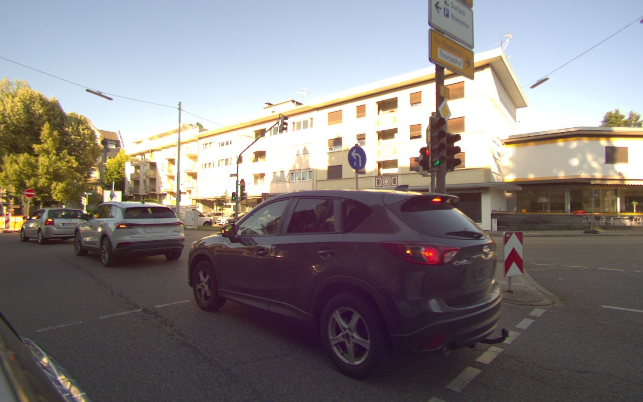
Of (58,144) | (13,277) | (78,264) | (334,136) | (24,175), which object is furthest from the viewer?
(58,144)

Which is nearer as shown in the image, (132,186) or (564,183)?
(564,183)

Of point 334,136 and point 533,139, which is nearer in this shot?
point 533,139

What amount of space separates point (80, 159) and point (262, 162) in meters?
26.6

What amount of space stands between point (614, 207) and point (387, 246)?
3677 centimetres

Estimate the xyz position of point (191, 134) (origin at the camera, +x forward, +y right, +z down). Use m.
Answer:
(51.39, -19.24, -9.77)

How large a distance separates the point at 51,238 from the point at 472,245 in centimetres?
1522

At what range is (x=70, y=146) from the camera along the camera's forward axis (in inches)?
1794

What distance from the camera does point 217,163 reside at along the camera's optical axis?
47153 mm

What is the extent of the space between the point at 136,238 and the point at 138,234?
3.2 inches

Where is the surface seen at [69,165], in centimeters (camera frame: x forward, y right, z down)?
(4260, -3148, -427)

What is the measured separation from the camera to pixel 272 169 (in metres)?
39.9

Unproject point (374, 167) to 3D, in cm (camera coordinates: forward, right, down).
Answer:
(3114, 543, -293)

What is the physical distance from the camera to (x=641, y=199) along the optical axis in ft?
107

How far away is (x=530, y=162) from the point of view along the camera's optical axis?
27098 millimetres

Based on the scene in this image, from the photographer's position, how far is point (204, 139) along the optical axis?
48.4m

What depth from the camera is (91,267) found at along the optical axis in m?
8.87

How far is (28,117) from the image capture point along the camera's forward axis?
140 feet

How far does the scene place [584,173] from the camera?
24983 mm

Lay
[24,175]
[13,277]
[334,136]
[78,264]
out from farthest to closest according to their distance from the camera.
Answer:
[24,175] > [334,136] > [78,264] > [13,277]

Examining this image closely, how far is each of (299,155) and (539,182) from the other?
2262 centimetres

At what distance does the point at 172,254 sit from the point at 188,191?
4407 centimetres

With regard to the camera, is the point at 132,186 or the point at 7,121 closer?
the point at 7,121
